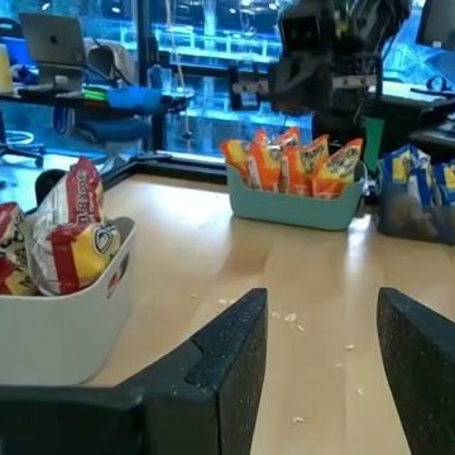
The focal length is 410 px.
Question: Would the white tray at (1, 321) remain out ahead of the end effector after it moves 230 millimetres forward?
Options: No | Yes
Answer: No

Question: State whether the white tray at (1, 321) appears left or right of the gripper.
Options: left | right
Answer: left

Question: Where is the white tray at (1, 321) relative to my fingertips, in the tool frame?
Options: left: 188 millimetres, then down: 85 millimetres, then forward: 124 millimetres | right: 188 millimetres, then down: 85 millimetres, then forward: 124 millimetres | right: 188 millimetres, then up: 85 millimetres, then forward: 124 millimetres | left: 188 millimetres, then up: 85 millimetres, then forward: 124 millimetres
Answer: left: 188 millimetres, then down: 85 millimetres, then forward: 124 millimetres

